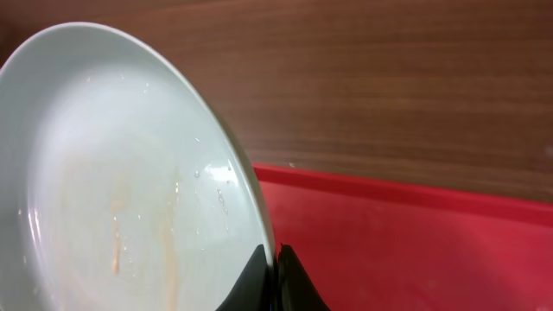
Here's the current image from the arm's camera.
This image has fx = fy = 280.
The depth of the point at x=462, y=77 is 279 millimeters.
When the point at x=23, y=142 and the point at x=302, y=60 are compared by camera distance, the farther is the point at x=302, y=60.
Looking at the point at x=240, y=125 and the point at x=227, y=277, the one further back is the point at x=240, y=125.
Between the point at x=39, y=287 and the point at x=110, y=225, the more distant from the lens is the point at x=39, y=287.
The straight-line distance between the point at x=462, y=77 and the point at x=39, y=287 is 378 millimeters.
